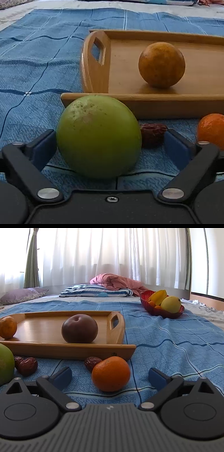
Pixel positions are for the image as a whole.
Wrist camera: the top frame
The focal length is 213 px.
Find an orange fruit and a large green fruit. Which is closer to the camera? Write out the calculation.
Orange fruit: pixel (161, 65), depth ≈ 21.8 cm
Large green fruit: pixel (99, 136), depth ≈ 12.3 cm
Compare the depths: 12.3 < 21.8
Closer to the camera: large green fruit
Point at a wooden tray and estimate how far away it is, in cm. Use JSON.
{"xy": [221, 61], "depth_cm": 33.3}
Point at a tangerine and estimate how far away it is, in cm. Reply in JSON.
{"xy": [217, 131], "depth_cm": 14.7}
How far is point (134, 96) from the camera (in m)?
0.193
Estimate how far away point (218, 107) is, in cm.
19.4
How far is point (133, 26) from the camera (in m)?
0.529
